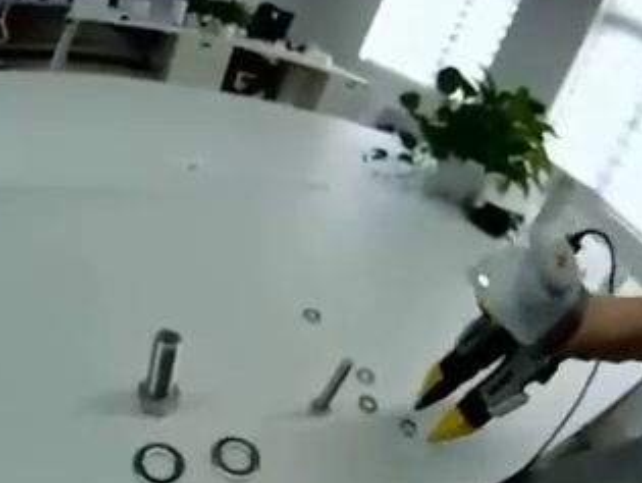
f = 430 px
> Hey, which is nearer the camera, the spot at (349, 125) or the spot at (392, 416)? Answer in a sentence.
The spot at (392, 416) is nearer.
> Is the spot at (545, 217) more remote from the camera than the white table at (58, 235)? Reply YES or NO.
YES.
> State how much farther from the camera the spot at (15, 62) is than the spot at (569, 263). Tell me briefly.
Roughly 118.6 inches farther from the camera.
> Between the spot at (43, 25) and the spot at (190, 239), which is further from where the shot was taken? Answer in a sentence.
The spot at (43, 25) is more distant.
